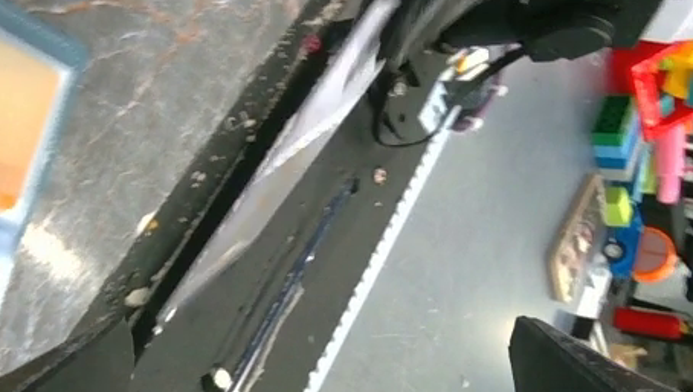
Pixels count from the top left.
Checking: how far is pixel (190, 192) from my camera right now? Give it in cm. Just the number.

30.6

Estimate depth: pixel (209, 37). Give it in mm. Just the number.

308

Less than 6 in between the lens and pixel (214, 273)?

No

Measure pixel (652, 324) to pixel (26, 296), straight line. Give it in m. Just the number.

4.207

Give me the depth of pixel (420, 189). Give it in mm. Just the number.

466

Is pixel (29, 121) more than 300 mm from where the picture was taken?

No

